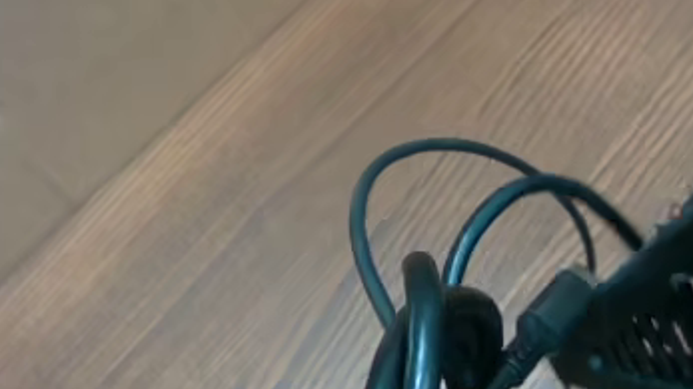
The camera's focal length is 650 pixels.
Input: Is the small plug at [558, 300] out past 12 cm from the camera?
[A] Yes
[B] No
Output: A
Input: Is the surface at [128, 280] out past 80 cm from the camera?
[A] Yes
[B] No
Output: B
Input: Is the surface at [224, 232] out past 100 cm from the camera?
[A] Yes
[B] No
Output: B
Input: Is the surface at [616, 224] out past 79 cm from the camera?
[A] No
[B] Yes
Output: A
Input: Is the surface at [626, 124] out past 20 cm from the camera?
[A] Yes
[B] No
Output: A
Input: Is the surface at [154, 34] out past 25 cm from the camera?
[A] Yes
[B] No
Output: A
